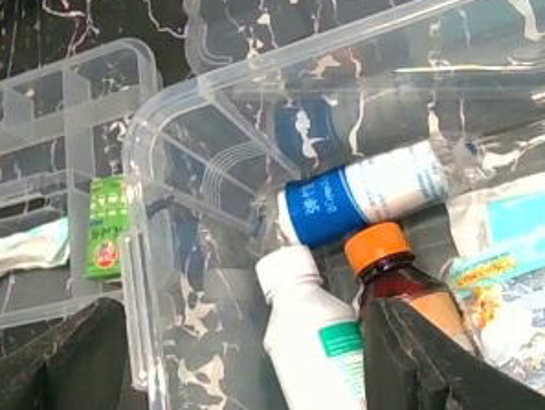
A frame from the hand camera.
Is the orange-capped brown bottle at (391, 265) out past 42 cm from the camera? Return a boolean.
False

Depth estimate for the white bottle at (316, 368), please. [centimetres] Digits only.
31.8

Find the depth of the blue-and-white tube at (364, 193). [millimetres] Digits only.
343

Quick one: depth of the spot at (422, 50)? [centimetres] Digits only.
27.9

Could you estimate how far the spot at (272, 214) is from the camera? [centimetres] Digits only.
37.1

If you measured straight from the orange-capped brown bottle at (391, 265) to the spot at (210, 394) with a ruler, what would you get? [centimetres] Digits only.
10.1

